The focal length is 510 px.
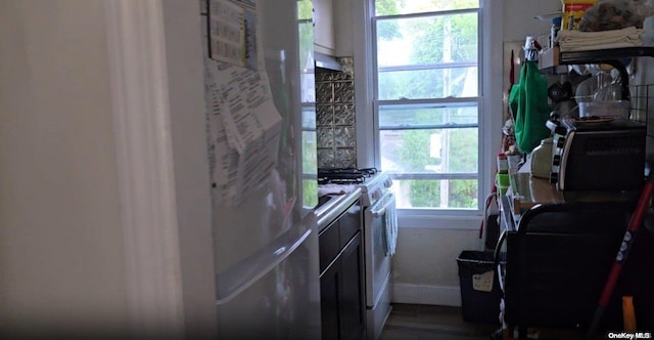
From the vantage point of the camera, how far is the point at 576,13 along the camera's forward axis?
173 centimetres

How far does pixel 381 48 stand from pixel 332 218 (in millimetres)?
1600

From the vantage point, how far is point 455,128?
3295mm

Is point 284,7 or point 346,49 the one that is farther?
point 346,49

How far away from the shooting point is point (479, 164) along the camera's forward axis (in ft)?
10.7

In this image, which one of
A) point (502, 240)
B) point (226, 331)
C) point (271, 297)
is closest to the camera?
point (226, 331)

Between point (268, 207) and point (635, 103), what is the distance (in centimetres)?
160

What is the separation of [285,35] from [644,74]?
54.6 inches

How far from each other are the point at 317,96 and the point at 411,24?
0.76 meters

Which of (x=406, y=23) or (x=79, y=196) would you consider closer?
(x=79, y=196)

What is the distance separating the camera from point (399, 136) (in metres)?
3.38

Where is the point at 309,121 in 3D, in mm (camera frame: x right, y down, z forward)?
(-50, -135, 1430)

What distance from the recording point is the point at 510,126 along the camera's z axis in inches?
118

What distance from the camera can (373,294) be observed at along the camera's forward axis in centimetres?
280

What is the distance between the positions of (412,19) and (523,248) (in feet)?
6.98

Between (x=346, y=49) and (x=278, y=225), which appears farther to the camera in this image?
(x=346, y=49)

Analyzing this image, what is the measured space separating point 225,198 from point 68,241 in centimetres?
25

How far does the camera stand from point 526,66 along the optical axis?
242cm

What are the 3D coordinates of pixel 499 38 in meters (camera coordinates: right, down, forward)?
(1.03, -0.79, 3.06)

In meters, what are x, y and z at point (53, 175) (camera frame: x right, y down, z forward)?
(-0.41, 0.01, 0.78)

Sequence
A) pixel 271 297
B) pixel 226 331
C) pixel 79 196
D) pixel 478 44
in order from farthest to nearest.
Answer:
pixel 478 44
pixel 271 297
pixel 226 331
pixel 79 196

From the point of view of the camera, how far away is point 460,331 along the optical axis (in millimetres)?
2990

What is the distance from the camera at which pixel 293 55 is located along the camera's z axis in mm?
1251
